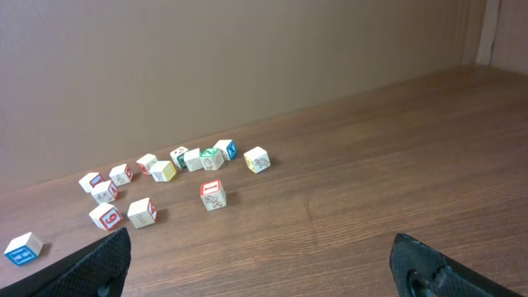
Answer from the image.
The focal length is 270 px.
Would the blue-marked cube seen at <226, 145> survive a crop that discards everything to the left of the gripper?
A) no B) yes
A
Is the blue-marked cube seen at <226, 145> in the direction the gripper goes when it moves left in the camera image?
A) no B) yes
B
